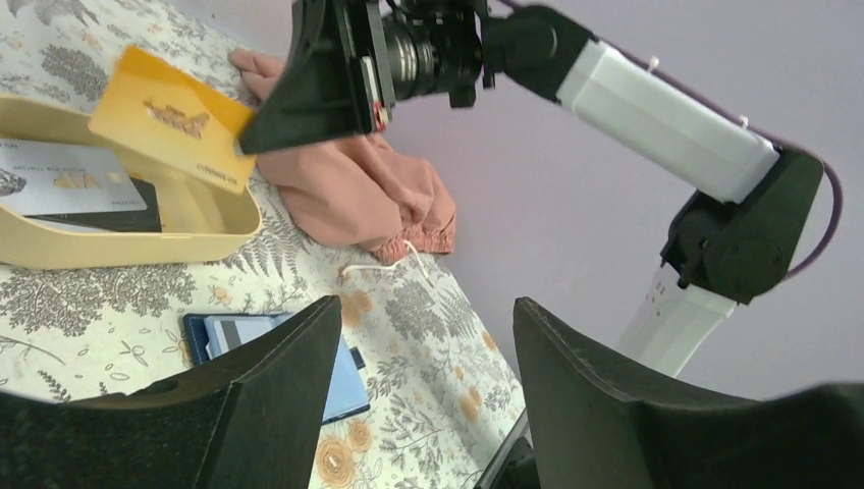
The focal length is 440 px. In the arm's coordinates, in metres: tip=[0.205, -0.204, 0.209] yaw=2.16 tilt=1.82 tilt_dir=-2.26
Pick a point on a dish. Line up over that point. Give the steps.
Dish: pixel (123, 245)
Spot straight below the gripper: below the image
Error right in the image ≈ -0.097 m
Error up in the image ≈ 0.114 m
Image right, in the arm's axes = (cos(yaw), sin(yaw)) = (cos(2.16), sin(2.16)) = (-0.556, 0.831)
Image up, in the arm's axes = (-sin(yaw), cos(yaw)) = (-0.831, -0.556)
Move = error right × image right + error up × image up = -0.097 × (-0.556, 0.831) + 0.114 × (-0.831, -0.556) = (-0.041, -0.144) m
New position = tip + move = (0.205, -0.204) + (-0.041, -0.144) = (0.164, -0.348) m
Distance to move = √((-0.041)² + (-0.144)²) = 0.150 m
Lined up to begin with (within 0.02 m)? 0.150 ≥ 0.02, so no
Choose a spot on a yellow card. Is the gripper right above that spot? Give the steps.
Yellow card: pixel (173, 117)
Spot straight below the gripper: below the image
Error right in the image ≈ -0.125 m
Error up in the image ≈ 0.137 m
Image right, in the arm's axes = (cos(yaw), sin(yaw)) = (cos(2.16), sin(2.16)) = (-0.556, 0.831)
Image up, in the arm's axes = (-sin(yaw), cos(yaw)) = (-0.831, -0.556)
Move = error right × image right + error up × image up = -0.125 × (-0.556, 0.831) + 0.137 × (-0.831, -0.556) = (-0.044, -0.180) m
New position = tip + move = (0.205, -0.204) + (-0.044, -0.180) = (0.161, -0.384) m
Distance to move = √((-0.044)² + (-0.180)²) = 0.185 m
Lined up (within 0.02 m)? 0.185 ≥ 0.02, so no
